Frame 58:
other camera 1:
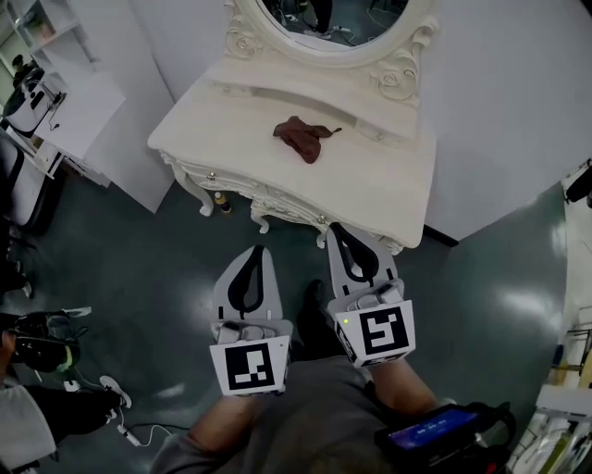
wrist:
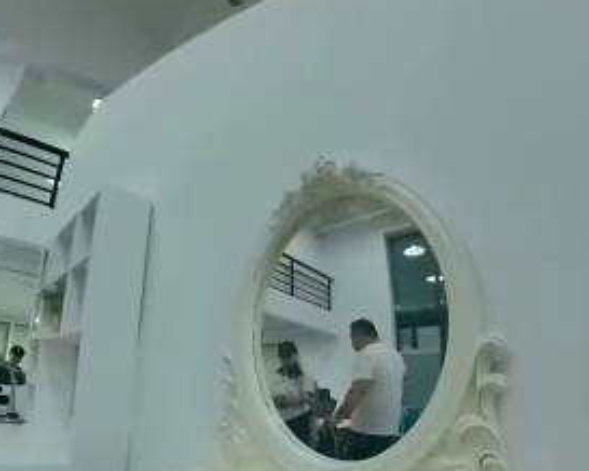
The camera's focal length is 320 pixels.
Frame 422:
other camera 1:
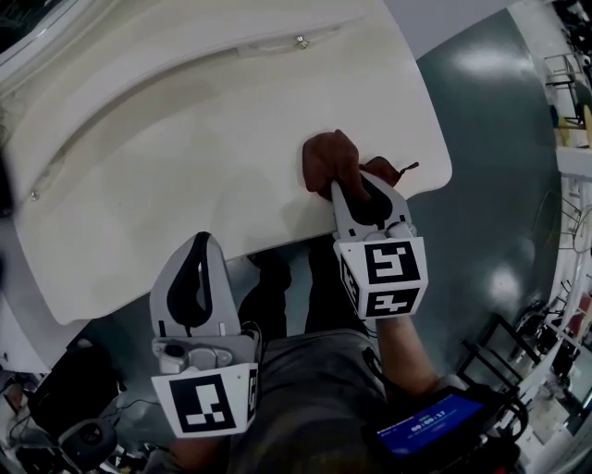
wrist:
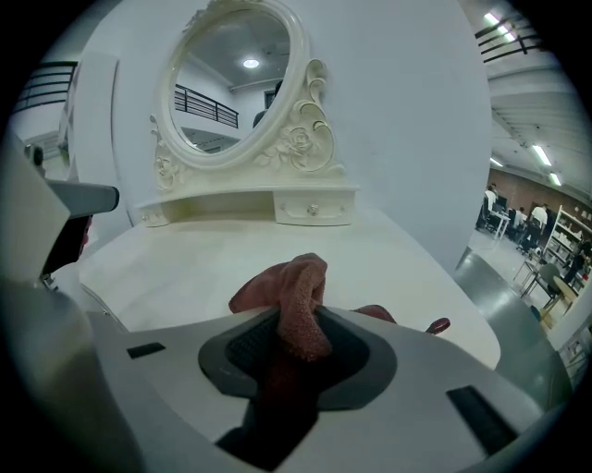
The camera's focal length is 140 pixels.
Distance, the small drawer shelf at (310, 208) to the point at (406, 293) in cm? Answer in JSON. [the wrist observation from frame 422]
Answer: {"answer_cm": 22.0}
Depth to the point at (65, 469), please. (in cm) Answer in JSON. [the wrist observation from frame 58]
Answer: {"answer_cm": 71.0}
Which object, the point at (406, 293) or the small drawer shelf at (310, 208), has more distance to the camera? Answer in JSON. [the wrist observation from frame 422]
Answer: {"answer": "small drawer shelf at (310, 208)"}
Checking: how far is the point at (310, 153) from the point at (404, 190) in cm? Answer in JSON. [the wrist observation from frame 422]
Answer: {"answer_cm": 31.8}
